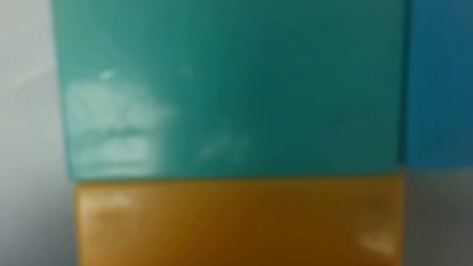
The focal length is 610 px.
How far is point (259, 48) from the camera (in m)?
0.080
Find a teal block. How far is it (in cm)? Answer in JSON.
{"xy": [226, 52], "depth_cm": 8.0}
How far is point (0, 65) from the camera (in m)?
0.105
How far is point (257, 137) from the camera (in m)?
0.082
